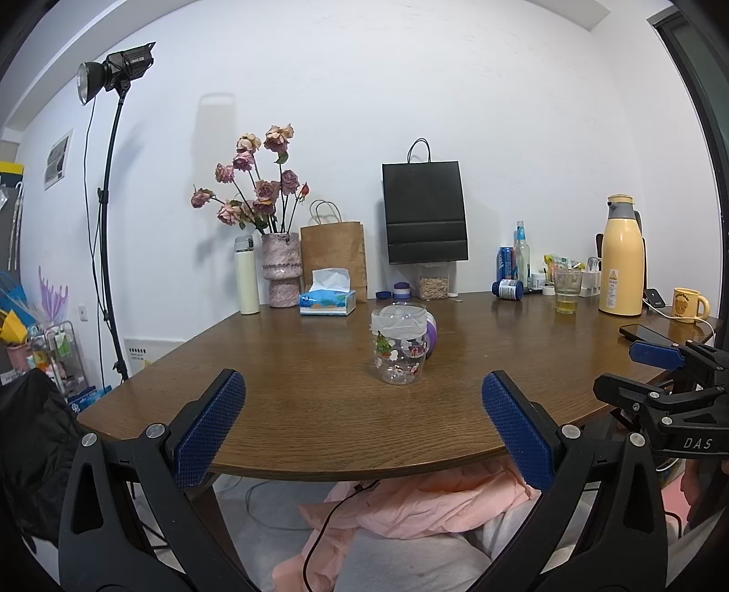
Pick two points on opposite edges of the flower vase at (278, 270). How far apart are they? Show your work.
Real size ≈ 12.6 cm
Edges: (263, 271), (302, 269)
Apparent size = √((302 - 263)² + (271 - 269)²) = 39 px
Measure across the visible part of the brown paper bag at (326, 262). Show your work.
Real size ≈ 20.6 cm
Edges: (302, 264), (364, 260)
Apparent size = √((364 - 302)² + (264 - 260)²) = 62 px
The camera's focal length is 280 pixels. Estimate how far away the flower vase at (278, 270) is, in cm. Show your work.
Distance = focal length · real size / apparent size = 280 · 12.6 / 39 = 90.5 cm
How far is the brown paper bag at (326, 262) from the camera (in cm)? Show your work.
Distance = focal length · real size / apparent size = 280 · 20.6 / 62 = 93.0 cm
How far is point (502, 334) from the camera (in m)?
0.49
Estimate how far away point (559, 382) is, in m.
0.28
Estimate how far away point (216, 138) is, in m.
0.88
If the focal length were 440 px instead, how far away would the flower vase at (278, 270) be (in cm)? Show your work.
Distance = focal length · real size / apparent size = 440 · 12.6 / 39 = 142.2 cm
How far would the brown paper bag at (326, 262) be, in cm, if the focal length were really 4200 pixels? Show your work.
Distance = focal length · real size / apparent size = 4200 · 20.6 / 62 = 1395.5 cm
